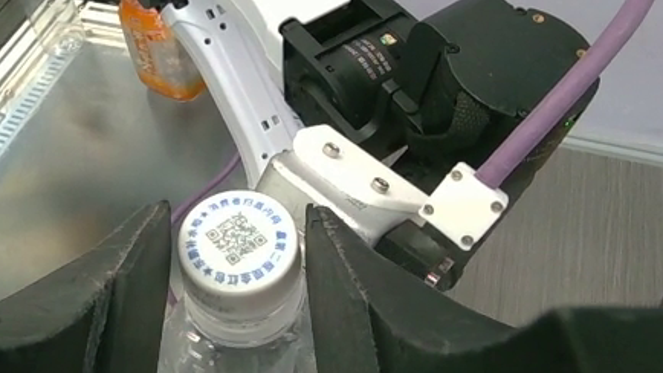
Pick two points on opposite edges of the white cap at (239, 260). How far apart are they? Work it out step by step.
Real span ≈ 3.8 cm
Edge pixels: (232, 191), (248, 343)
Span in the image = √((248 − 232)² + (343 − 191)²) = 153 px
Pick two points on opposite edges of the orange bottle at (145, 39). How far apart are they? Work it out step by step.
Real span ≈ 15.3 cm
Edge pixels: (120, 3), (187, 100)
Span in the image = √((187 − 120)² + (100 − 3)²) = 118 px
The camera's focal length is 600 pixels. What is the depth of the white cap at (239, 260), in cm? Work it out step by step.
Depth = focal length × real span ÷ span in the image = 600 × 3.8 ÷ 153 = 14.9 cm
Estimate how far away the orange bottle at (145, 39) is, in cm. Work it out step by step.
Depth = focal length × real span ÷ span in the image = 600 × 15.3 ÷ 118 = 77.8 cm
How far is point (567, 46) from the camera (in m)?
0.222
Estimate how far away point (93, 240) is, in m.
0.692
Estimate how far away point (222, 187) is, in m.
0.721
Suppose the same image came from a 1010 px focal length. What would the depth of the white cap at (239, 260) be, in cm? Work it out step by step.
Depth = focal length × real span ÷ span in the image = 1010 × 3.8 ÷ 153 = 25.1 cm
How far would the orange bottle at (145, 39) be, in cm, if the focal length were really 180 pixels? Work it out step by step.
Depth = focal length × real span ÷ span in the image = 180 × 15.3 ÷ 118 = 23.3 cm
